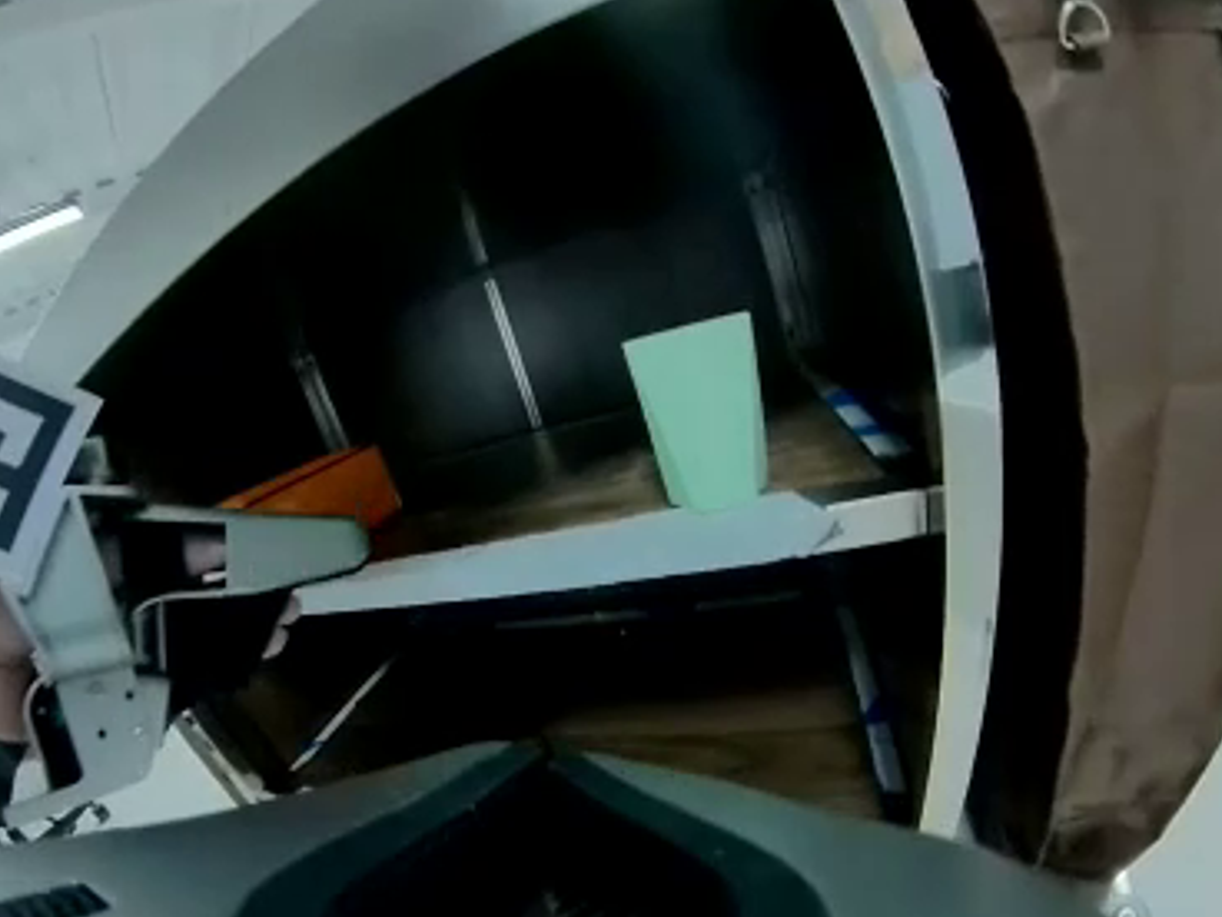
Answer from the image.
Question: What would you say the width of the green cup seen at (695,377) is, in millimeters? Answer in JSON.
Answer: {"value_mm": 56}

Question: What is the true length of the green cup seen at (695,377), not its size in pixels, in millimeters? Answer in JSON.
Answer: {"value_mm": 92}

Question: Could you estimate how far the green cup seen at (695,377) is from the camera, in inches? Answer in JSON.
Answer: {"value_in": 9}

